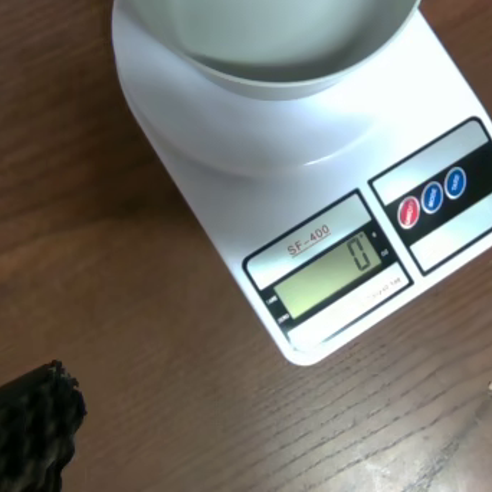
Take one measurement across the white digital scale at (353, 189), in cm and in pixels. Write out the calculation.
True size ≈ 15.0 cm
Edges: (184, 195), (436, 39)
Apparent size = √((436 − 184)² + (195 − 39)²) = 296 px
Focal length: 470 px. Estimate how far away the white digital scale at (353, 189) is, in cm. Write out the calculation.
Depth = focal length × true size / apparent size = 470 × 15.0 / 296 = 23.8 cm
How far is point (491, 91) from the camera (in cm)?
26.2
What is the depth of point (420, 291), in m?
0.233
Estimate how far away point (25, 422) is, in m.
0.081
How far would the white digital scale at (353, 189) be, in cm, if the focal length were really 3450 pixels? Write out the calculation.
Depth = focal length × true size / apparent size = 3450 × 15.0 / 296 = 174.8 cm
